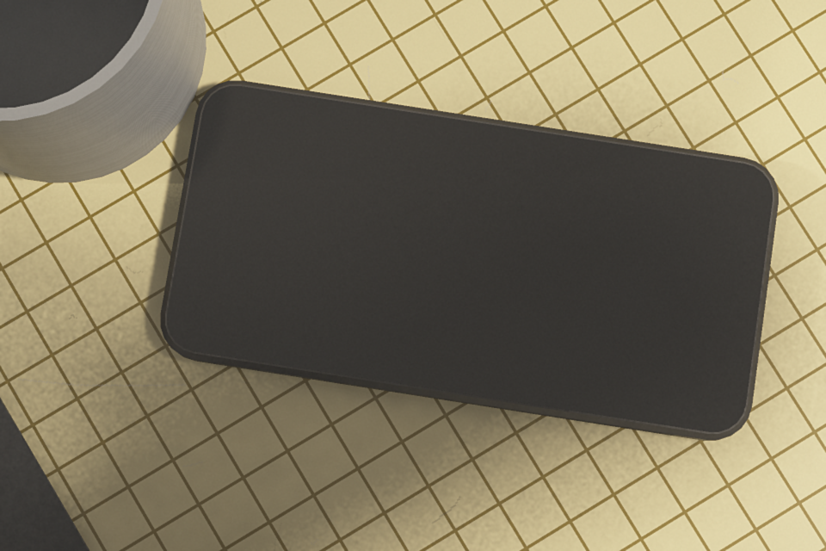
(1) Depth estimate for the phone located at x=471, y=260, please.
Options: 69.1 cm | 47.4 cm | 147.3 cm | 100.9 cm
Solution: 47.4 cm
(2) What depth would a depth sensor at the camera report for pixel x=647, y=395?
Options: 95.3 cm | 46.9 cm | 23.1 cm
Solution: 46.9 cm
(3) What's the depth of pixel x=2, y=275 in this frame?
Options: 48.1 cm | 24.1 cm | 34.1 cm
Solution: 48.1 cm
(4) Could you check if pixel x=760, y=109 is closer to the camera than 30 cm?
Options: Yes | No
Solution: No
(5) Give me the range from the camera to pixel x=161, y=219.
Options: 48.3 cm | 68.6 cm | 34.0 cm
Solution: 48.3 cm
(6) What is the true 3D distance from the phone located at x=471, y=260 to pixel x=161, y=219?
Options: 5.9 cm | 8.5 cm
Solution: 8.5 cm
